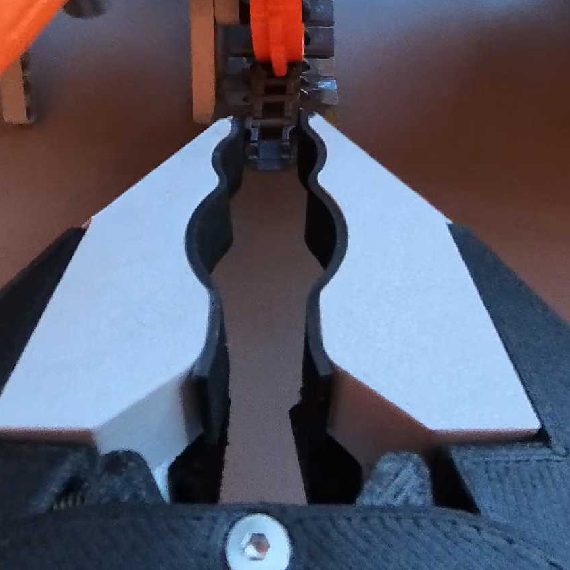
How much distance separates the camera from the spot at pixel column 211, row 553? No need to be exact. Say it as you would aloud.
two inches
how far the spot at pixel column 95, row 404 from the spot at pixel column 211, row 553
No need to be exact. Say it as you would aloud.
one inch
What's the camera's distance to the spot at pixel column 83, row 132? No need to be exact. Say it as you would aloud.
seven inches
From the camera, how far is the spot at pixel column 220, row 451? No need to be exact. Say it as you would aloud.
seven inches
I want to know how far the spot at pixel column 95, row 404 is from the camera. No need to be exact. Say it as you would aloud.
three inches
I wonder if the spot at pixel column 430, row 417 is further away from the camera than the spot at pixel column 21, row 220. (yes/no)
no
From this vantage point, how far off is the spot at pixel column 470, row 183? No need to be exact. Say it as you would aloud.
seven inches
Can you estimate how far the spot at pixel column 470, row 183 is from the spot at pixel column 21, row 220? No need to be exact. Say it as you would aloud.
six inches
